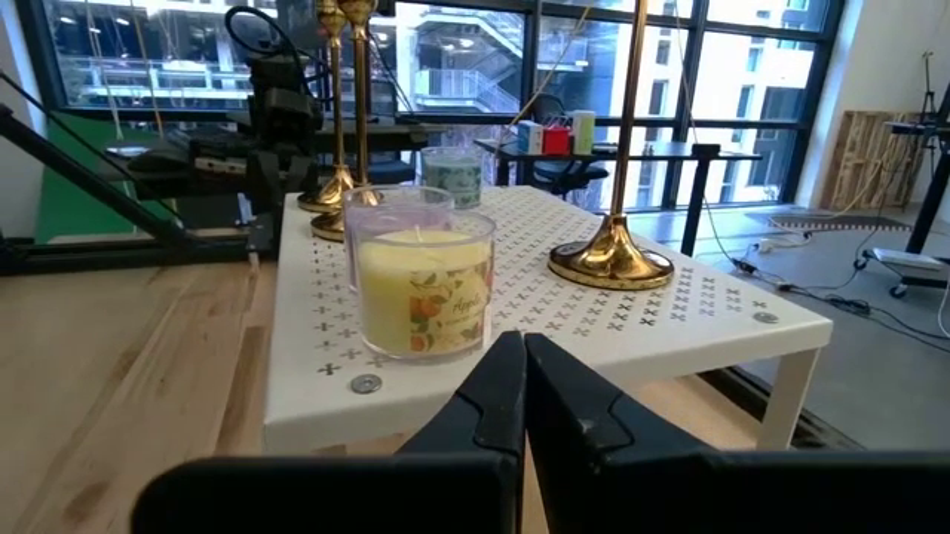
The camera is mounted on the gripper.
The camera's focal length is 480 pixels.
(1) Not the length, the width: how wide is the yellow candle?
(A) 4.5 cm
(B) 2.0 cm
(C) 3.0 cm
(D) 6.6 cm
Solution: (A) 4.5 cm
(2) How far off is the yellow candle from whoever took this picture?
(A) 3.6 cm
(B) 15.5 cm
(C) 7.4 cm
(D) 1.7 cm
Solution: (B) 15.5 cm
